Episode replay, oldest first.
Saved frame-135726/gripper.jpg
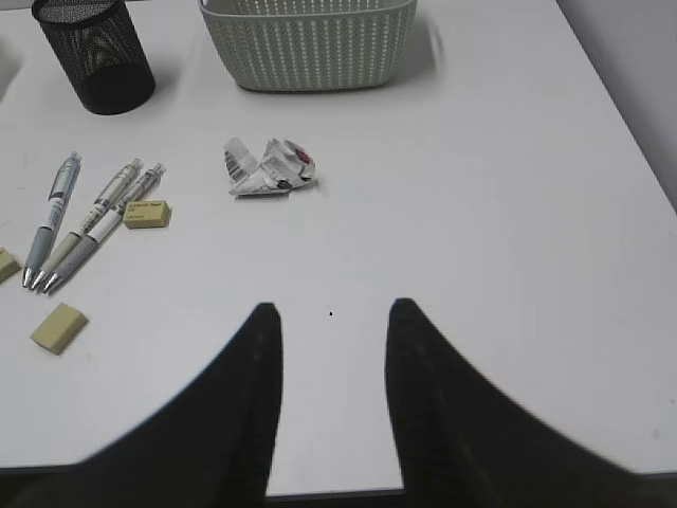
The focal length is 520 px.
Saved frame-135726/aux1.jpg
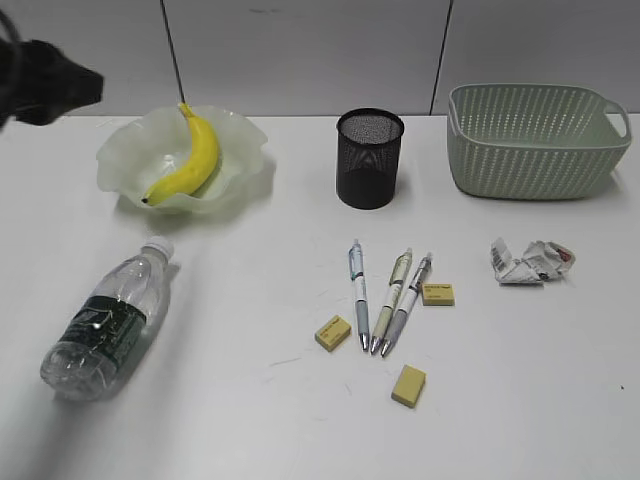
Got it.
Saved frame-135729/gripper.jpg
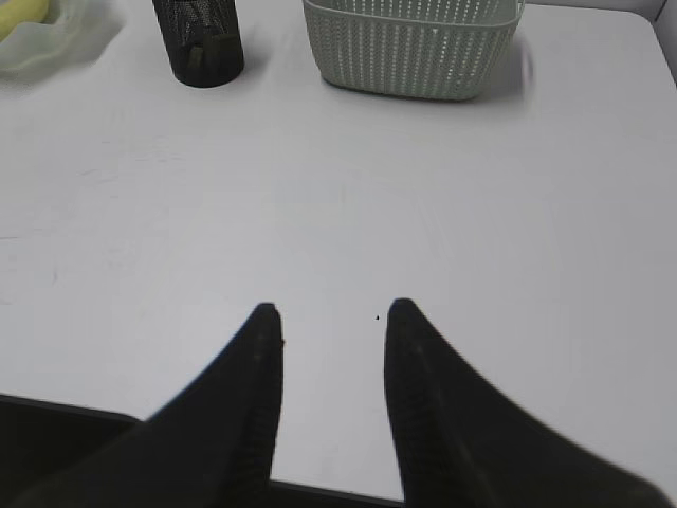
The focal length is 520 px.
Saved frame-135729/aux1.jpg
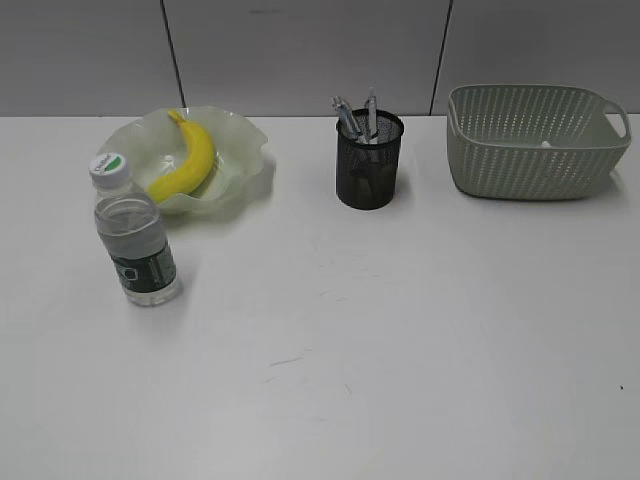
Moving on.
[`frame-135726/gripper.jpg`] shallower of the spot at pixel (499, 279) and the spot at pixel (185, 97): The spot at pixel (499, 279).
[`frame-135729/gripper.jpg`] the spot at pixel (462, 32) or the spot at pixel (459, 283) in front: The spot at pixel (459, 283).
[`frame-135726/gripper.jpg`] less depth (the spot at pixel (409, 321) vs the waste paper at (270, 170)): The spot at pixel (409, 321).
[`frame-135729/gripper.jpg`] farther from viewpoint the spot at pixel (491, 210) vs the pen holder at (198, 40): The pen holder at (198, 40).
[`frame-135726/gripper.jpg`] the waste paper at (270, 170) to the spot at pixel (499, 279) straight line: 20 cm.
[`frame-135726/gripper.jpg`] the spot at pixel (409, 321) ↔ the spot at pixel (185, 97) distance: 48 cm.
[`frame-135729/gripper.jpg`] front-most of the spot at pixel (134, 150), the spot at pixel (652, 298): The spot at pixel (652, 298).
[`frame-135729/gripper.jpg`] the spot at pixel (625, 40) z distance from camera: 58 cm.
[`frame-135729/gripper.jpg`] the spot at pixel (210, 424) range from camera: 7 cm.
